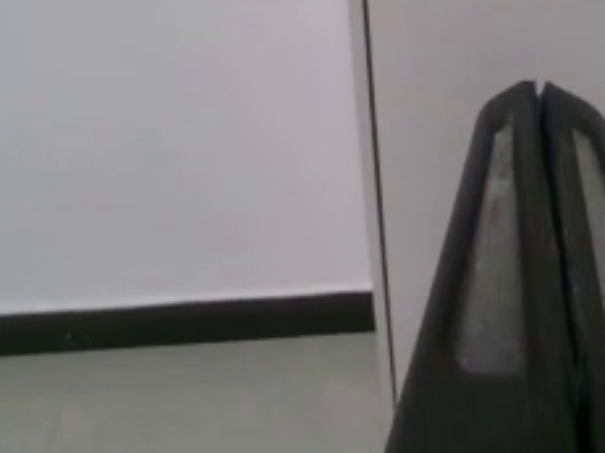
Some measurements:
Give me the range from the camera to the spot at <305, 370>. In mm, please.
About 1039 mm.
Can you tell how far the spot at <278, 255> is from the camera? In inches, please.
Around 39.4 in.
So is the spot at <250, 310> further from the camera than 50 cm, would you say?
yes
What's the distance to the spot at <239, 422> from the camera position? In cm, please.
Approximately 100.7 cm.
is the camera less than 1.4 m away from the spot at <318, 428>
yes
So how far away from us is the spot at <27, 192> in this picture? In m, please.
0.949 m from the camera.
